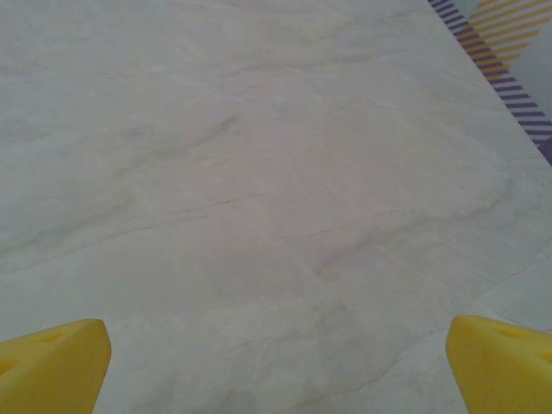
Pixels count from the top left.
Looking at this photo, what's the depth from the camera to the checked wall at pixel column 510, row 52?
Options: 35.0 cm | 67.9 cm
35.0 cm
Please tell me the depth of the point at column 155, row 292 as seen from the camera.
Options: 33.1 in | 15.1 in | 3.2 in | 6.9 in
6.9 in
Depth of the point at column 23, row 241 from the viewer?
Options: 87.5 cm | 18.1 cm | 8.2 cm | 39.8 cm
18.1 cm
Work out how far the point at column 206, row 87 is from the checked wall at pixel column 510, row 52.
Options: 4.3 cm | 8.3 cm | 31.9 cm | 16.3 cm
31.9 cm
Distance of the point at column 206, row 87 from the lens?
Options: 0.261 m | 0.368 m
0.261 m
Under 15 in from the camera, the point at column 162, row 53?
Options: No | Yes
Yes
